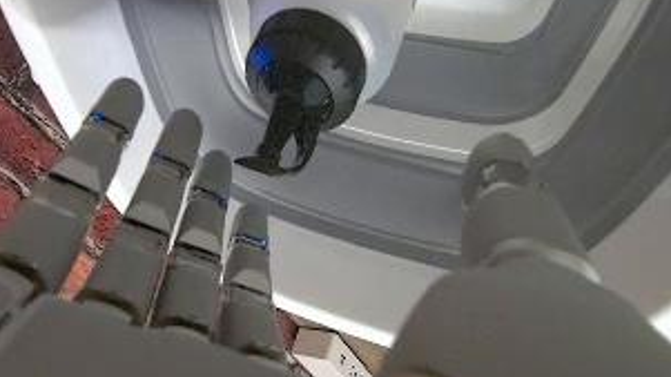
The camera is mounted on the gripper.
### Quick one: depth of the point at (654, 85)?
20.2 centimetres.

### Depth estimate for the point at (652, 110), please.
20.1 centimetres.

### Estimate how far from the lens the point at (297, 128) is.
17.4 centimetres.

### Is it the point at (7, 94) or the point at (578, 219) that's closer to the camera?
The point at (578, 219).

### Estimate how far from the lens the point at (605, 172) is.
22.2 centimetres.

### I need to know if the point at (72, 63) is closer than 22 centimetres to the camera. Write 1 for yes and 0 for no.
1

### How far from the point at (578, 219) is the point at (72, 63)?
21.4 centimetres.

